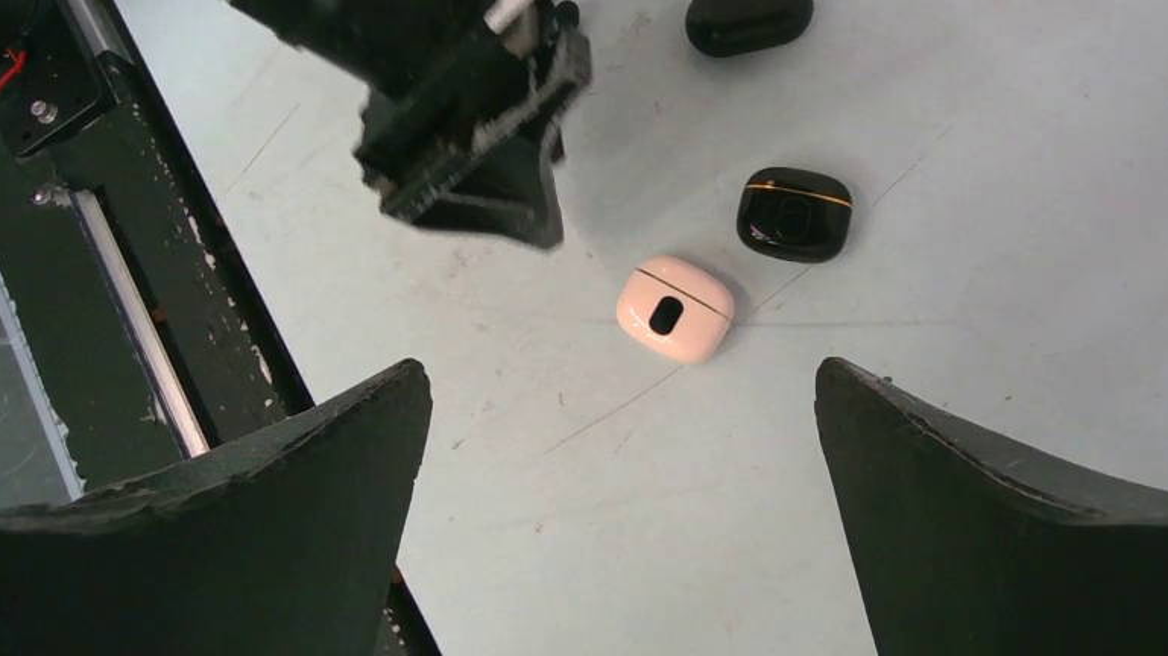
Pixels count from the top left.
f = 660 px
Is the pink case near (x=672, y=305) wider than what fits between fingers that open to 0.12 m? (yes/no)
no
Quick one: the glossy plain black case near (x=798, y=204) wider than 0.1 m? (yes/no)
no
Starting from the pink case near (x=672, y=305), which way in the image do you go to reach the glossy plain black case near (x=798, y=204): up or down?
up
